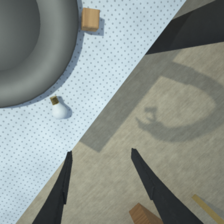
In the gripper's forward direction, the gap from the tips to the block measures 11 cm.
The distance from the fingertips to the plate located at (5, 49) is 19 cm.
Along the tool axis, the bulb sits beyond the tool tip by 10 cm.
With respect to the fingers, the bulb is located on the left.
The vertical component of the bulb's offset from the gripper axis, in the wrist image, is 1 cm up.
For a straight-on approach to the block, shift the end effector 1 cm to the left and 13 cm up.
